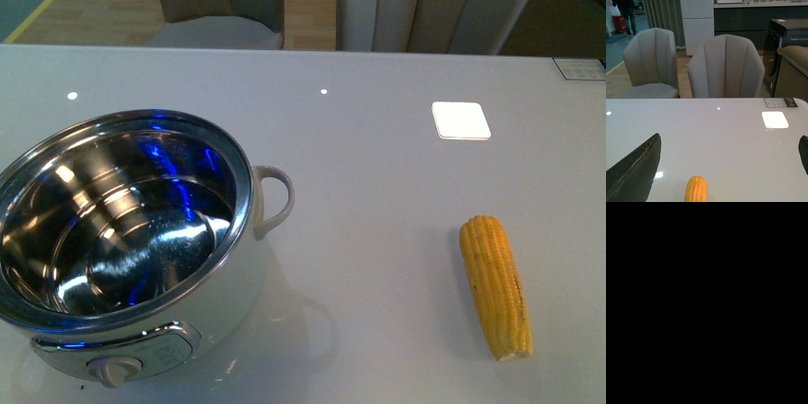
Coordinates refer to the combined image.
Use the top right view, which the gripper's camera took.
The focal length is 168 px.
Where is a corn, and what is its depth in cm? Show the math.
Position in the image: (695, 189)
Endpoints: (686, 189), (707, 189)
Span in the image = 707 − 686 = 21 px
Physical span ≈ 4.9 cm
Depth = focal length × physical span / span in the image = 168 × 4.9 / 21 = 39.2 cm
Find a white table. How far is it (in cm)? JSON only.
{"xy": [741, 143], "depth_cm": 56.7}
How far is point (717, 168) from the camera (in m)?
0.48
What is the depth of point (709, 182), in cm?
43.7
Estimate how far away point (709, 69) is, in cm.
103.9
